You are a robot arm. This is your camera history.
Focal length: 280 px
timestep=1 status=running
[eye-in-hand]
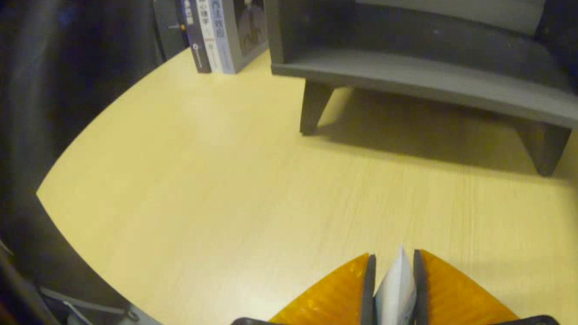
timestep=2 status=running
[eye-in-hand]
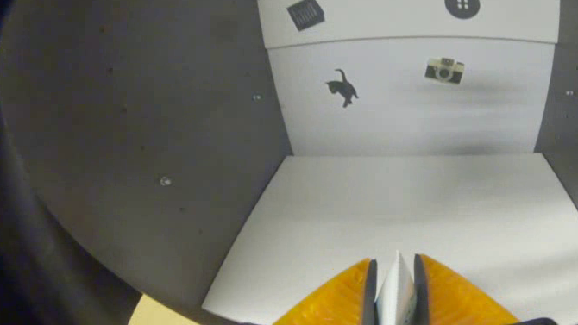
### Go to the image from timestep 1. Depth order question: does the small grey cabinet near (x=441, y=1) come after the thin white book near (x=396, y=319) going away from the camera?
Yep.

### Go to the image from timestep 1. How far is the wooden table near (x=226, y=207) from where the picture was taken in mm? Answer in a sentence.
The wooden table near (x=226, y=207) sits about 325 mm away.

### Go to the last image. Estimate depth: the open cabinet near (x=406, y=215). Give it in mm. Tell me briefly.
About 236 mm from the camera.

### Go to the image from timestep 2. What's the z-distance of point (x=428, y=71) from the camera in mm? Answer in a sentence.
I'd estimate 267 mm.

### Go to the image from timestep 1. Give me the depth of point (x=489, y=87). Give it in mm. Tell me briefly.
Around 213 mm.

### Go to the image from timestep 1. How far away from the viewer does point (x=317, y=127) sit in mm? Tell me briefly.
Close to 385 mm.

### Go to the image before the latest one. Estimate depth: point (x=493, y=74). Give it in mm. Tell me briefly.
Close to 230 mm.

